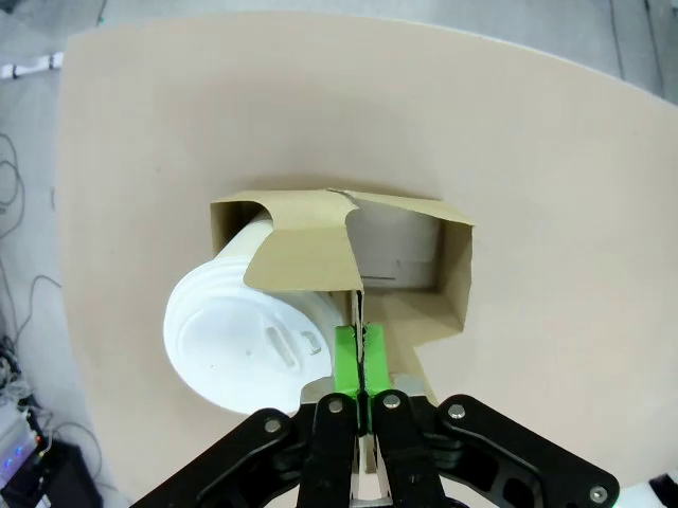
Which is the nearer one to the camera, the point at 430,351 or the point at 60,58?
the point at 430,351

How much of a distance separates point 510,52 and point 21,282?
75.35 inches

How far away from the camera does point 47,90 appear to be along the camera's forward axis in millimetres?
1133

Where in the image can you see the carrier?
(308, 255)

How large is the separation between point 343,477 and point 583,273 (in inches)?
14.85

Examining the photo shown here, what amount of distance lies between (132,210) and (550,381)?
1.592 ft

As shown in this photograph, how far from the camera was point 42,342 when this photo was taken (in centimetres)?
137.5

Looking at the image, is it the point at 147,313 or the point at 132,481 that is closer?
the point at 147,313

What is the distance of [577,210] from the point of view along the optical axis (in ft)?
1.100

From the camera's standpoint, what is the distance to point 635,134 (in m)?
0.314

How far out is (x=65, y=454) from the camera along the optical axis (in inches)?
55.72

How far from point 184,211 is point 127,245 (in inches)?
2.90

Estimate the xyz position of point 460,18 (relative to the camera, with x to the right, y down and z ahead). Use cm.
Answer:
(40.6, -80.7, 106.3)

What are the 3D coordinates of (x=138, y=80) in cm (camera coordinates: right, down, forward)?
(-19.1, -17.0, 30.3)

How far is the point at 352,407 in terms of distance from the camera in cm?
10.3

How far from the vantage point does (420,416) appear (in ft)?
0.331

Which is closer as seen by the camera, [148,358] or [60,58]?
[148,358]

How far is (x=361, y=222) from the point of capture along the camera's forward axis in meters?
0.338
